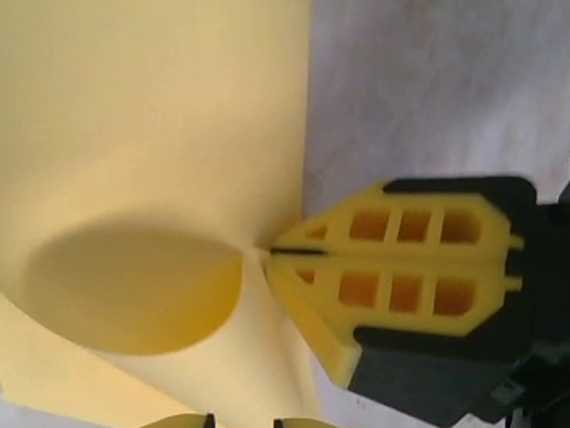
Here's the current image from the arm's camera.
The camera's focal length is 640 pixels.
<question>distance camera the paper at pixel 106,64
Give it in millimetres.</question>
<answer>132</answer>
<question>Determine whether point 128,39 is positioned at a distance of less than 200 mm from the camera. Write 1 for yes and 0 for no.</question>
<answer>1</answer>
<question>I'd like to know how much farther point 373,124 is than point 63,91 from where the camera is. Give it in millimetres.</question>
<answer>90</answer>
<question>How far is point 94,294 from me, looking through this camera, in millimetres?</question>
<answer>140</answer>
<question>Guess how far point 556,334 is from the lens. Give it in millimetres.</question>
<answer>140</answer>
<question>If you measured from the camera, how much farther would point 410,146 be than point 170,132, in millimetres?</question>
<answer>89</answer>
